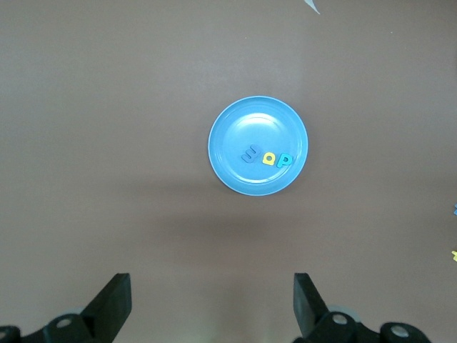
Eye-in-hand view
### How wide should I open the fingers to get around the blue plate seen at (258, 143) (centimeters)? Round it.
20 cm

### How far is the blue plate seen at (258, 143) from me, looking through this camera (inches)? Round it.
22 in

